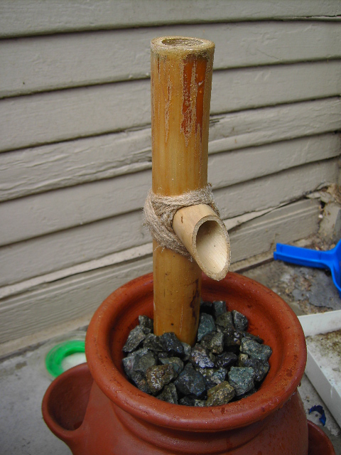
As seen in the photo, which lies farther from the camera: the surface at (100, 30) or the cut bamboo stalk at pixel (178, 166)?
The surface at (100, 30)
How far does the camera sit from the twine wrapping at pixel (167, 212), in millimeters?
Approximately 630 mm
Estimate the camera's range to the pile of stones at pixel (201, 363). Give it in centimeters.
Approximately 70.4 cm
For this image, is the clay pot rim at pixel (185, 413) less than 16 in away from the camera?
No
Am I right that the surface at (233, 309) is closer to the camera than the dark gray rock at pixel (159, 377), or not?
No
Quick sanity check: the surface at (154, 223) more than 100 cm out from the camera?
No
